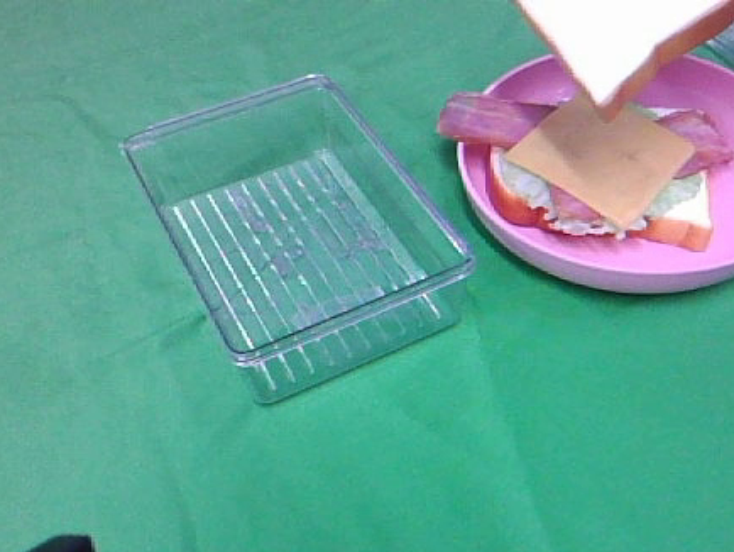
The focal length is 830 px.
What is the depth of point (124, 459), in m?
0.41
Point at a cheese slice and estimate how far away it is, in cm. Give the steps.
Location: (616, 161)
Endpoints: (546, 118), (660, 189)
Apparent size = √((660 − 546)² + (189 − 118)²) = 134 px
Actual size ≈ 8.3 cm
Distance = focal length × actual size ÷ apparent size = 830 × 8.3 ÷ 134 = 51.4 cm
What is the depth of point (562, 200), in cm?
47.2
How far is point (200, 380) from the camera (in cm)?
44.0
